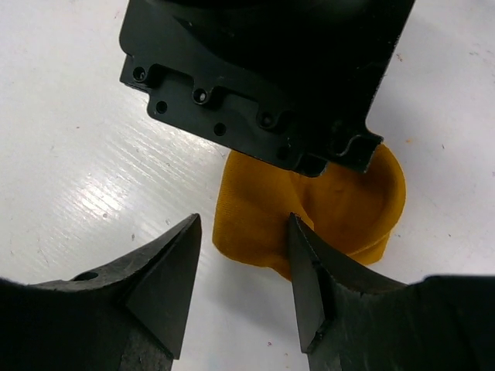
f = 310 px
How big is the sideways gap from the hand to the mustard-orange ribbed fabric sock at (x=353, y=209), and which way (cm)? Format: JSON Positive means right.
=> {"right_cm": 6.2}
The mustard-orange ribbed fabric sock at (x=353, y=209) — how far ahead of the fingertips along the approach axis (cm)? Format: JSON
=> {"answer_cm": 1.9}
